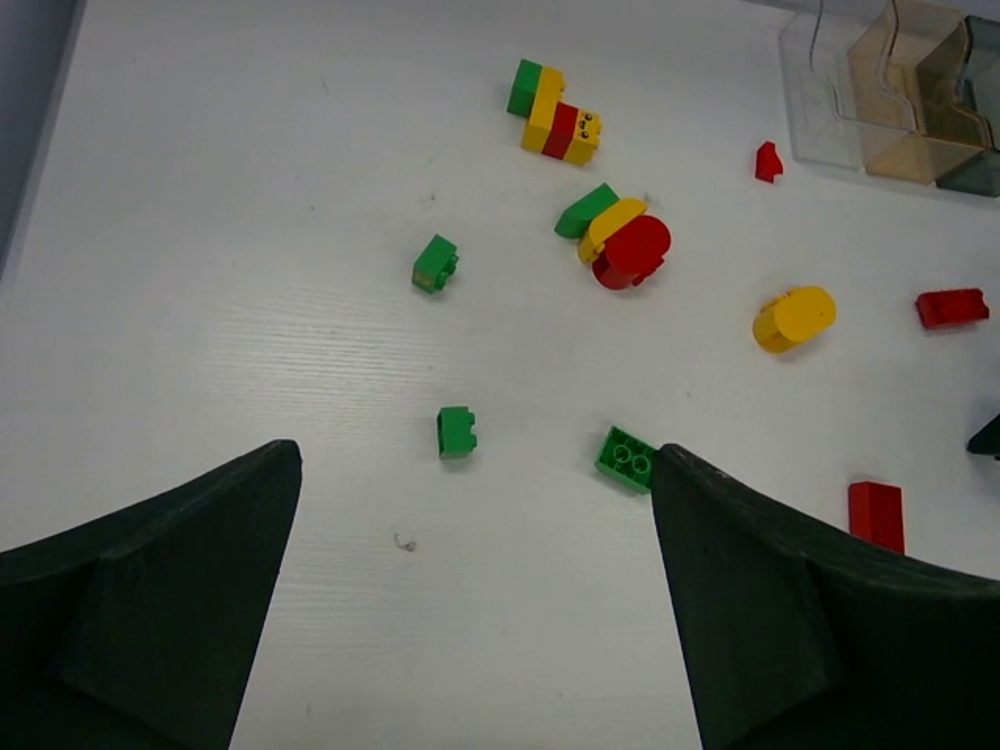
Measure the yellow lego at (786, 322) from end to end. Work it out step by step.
Actual size ≈ 7.0 cm
Opposite edges: (756, 341), (830, 296)
Size in the image = sqrt((830 - 756)^2 + (341 - 296)^2) = 87 px
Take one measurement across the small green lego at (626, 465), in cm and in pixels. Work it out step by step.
Actual size ≈ 3.4 cm
Opposite edges: (618, 480), (640, 441)
Size in the image = sqrt((640 - 618)^2 + (480 - 441)^2) = 45 px
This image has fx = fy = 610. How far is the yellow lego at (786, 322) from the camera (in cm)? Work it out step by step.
Distance = focal length * actual size / size in the image = 610 * 7.0 / 87 = 49.1 cm
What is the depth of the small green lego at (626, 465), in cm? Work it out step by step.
Distance = focal length * actual size / size in the image = 610 * 3.4 / 45 = 46.1 cm
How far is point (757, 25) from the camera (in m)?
0.617
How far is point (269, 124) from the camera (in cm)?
48.7
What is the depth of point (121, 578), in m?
0.078
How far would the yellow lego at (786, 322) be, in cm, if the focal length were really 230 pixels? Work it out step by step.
Distance = focal length * actual size / size in the image = 230 * 7.0 / 87 = 18.5 cm
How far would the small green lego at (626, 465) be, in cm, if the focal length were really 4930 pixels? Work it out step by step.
Distance = focal length * actual size / size in the image = 4930 * 3.4 / 45 = 372.5 cm
